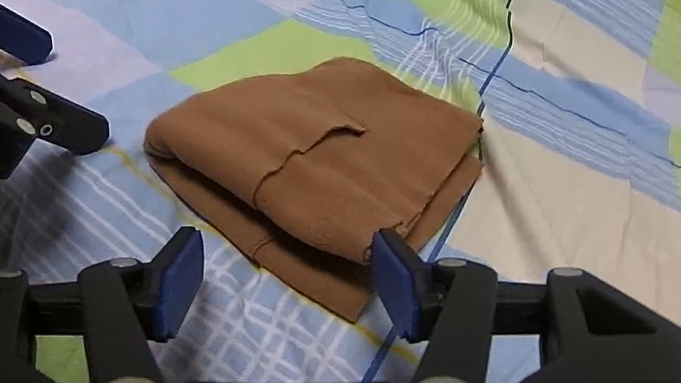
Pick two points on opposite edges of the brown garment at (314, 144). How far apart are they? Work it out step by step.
Physical span ~ 11.2 cm
Edge pixels: (240, 80), (426, 241)
Span in the image = sqrt((426 - 240)**2 + (241 - 80)**2) = 246 px
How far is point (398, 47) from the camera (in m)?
0.387
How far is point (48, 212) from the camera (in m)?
0.190
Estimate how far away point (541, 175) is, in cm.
27.8
